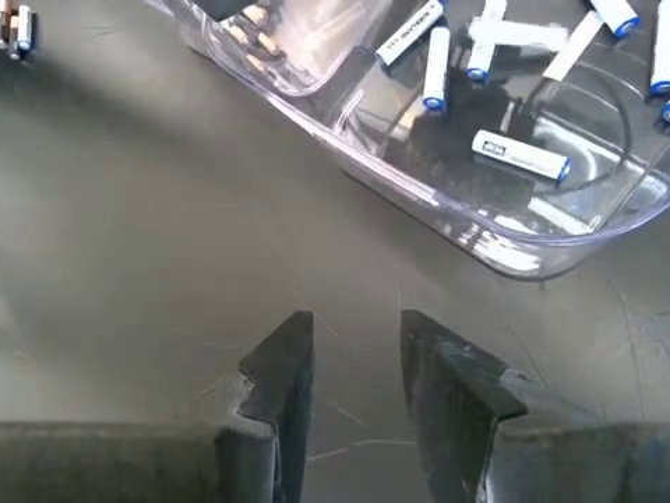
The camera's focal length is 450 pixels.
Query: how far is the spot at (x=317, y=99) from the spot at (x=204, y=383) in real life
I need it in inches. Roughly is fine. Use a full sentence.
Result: The distance from the spot at (x=204, y=383) to the spot at (x=317, y=99) is 7in.
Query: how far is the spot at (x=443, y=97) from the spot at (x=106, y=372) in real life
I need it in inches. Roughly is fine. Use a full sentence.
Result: The distance from the spot at (x=106, y=372) to the spot at (x=443, y=97) is 10in.
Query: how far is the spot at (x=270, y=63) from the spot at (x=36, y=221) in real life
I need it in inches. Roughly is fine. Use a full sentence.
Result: The distance from the spot at (x=36, y=221) to the spot at (x=270, y=63) is 9in.
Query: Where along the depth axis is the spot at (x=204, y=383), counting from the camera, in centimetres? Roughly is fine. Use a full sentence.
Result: The depth of the spot at (x=204, y=383) is 26cm.
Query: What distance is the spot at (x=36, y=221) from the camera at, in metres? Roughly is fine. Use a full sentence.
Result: Looking through the camera, the spot at (x=36, y=221) is about 0.34m away.
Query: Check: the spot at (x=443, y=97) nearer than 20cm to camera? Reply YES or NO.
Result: NO
